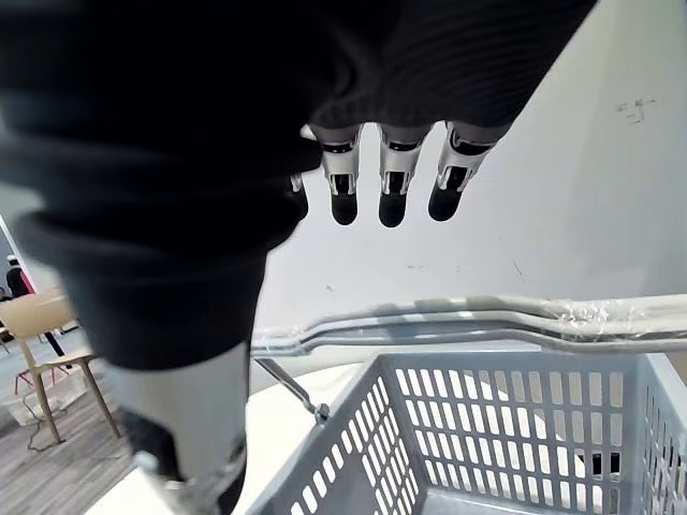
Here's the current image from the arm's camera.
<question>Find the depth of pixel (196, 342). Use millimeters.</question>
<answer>64 millimeters.</answer>
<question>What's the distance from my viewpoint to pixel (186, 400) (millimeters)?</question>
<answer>69 millimeters.</answer>
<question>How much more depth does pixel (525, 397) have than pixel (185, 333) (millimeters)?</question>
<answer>241 millimeters.</answer>
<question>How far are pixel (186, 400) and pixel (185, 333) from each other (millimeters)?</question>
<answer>18 millimeters.</answer>
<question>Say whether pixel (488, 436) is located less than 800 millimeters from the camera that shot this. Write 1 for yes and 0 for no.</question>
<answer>1</answer>
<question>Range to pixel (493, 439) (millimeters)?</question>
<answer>332 millimeters.</answer>
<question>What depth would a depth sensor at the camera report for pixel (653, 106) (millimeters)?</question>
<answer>430 millimeters.</answer>
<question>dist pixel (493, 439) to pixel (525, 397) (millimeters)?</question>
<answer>64 millimeters.</answer>
